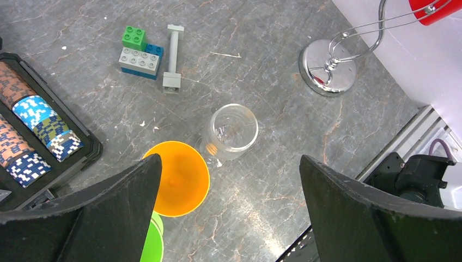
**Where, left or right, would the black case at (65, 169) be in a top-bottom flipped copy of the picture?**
left

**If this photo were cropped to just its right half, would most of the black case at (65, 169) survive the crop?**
no

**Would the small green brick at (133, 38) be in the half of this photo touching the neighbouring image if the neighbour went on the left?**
yes

